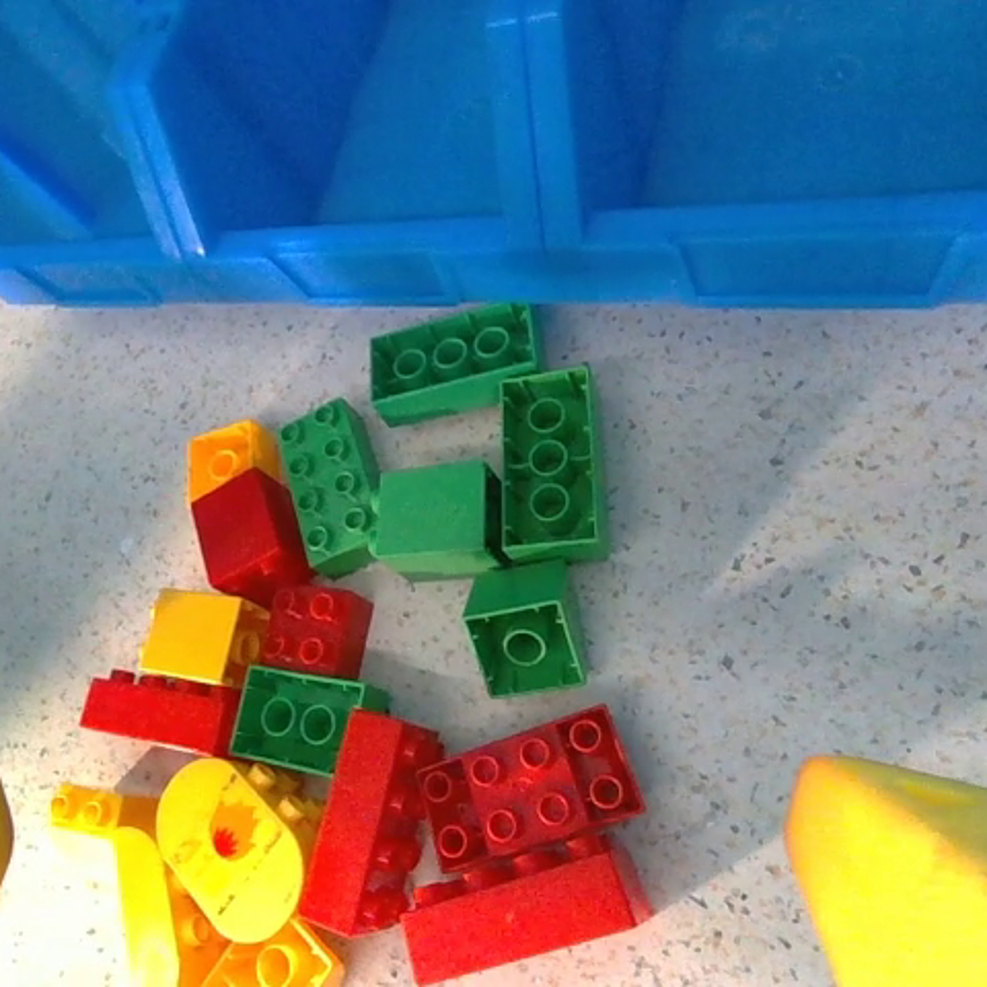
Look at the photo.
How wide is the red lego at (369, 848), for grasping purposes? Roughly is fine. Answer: 0.03 m
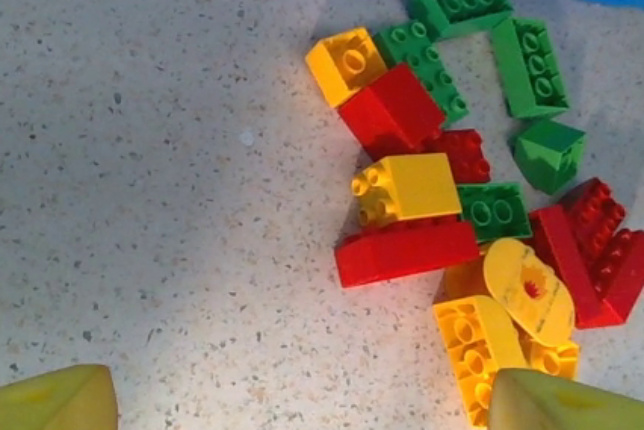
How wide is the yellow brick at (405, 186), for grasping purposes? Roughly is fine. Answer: 0.03 m
